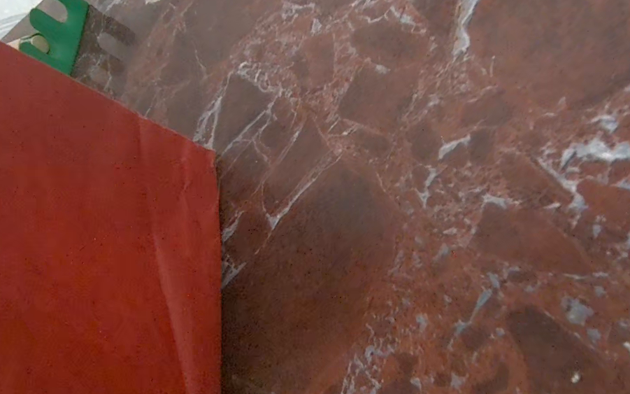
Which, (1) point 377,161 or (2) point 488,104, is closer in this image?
(2) point 488,104

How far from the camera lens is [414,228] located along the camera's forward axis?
19.6 centimetres

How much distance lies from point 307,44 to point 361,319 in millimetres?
140

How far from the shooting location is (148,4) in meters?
0.349

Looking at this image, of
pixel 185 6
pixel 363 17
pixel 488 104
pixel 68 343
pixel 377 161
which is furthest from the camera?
pixel 185 6

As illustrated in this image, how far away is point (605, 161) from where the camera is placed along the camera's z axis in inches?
6.49

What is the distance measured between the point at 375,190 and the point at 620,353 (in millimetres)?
105

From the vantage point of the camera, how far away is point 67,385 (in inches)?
6.15

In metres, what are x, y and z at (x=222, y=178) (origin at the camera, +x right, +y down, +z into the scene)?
(-0.051, -0.010, 0.263)

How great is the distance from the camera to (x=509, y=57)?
0.634 feet

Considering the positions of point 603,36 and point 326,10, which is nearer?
point 603,36

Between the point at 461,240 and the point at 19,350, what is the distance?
6.08 inches

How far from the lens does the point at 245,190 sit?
0.251 meters

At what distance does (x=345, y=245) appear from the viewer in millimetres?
211

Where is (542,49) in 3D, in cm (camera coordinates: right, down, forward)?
(9.2, -5.6, 18.7)

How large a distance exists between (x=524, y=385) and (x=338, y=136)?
0.126 m

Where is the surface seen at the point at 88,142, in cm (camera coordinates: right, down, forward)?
(-9.2, -2.1, 19.2)

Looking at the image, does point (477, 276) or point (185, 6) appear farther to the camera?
point (185, 6)

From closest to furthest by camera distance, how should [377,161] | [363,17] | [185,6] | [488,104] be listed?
[488,104] → [377,161] → [363,17] → [185,6]

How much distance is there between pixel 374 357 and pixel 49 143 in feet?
0.478

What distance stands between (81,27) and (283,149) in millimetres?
252

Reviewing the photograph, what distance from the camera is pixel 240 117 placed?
0.267 metres

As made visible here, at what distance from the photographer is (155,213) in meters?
0.218
